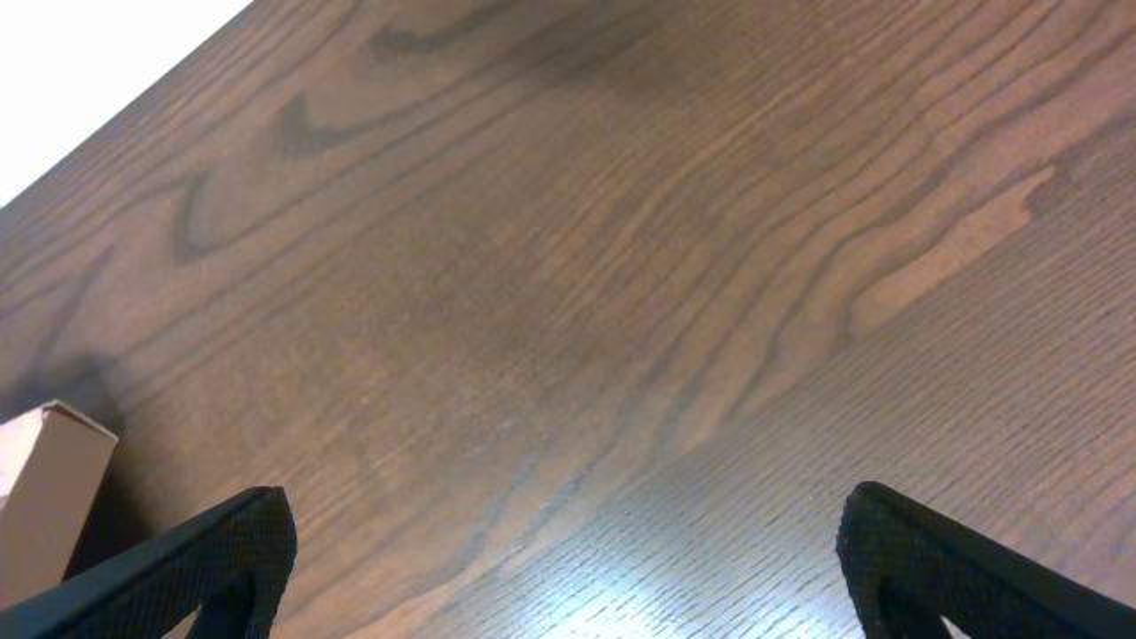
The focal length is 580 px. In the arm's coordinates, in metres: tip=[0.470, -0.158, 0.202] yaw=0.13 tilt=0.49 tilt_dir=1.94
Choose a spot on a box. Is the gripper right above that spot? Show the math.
Box: at (57, 446)
Where the gripper would land: (614, 403)
Gap right in the picture ≈ -0.294 m
Gap up in the picture ≈ -0.024 m
Picture right, in the arm's axes = (cos(yaw), sin(yaw)) = (cos(0.13), sin(0.13)) = (0.992, 0.130)
Picture up, in the arm's axes = (-sin(yaw), cos(yaw)) = (-0.130, 0.992)
Move = gap right · picture right + gap up · picture up = -0.294 · (0.992, 0.130) + (-0.024) · (-0.130, 0.992) = (-0.289, -0.062) m
New position = tip + move = (0.470, -0.158) + (-0.289, -0.062) = (0.181, -0.220) m
Length of the move = √((-0.289)² + (-0.062)²) = 0.296 m
Lined up (within 0.02 m)? 0.296 ≥ 0.02, so no
